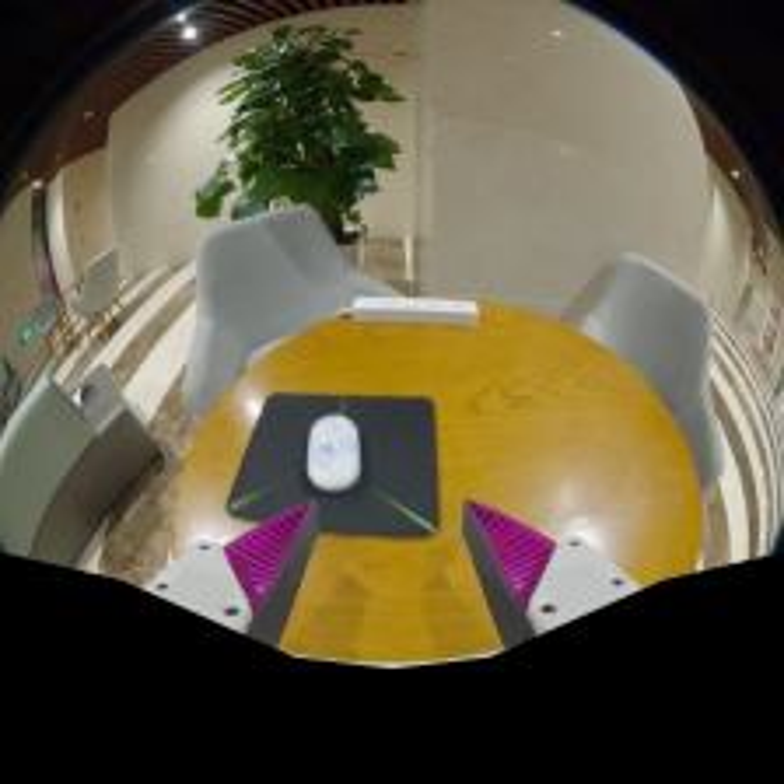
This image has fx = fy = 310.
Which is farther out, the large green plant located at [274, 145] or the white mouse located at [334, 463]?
Looks like the large green plant.
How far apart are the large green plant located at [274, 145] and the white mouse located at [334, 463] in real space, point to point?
Roughly 140.6cm in a straight line.
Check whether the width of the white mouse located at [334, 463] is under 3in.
yes
